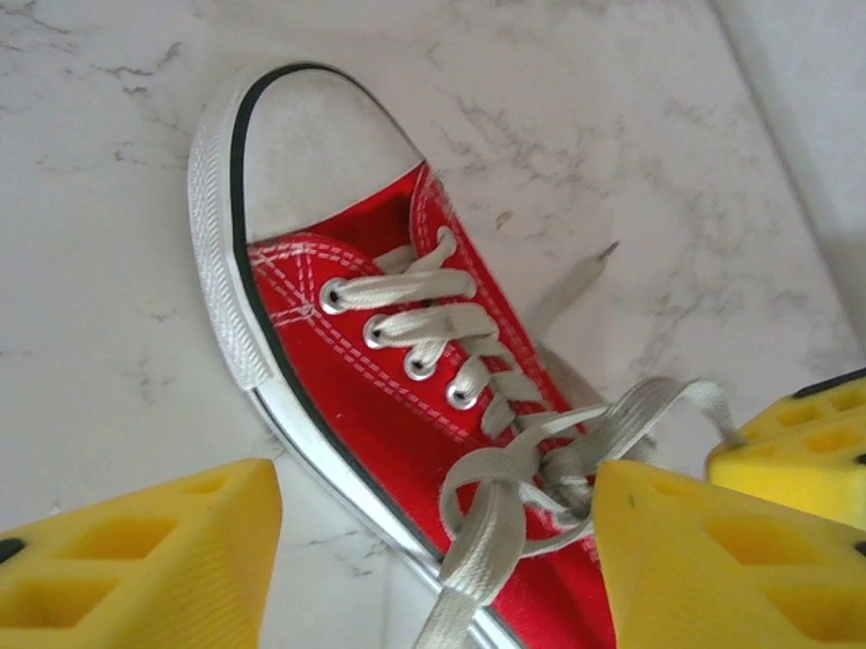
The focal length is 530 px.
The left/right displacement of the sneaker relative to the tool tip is 0.8 in to the left.
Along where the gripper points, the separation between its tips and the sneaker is 2.5 in.
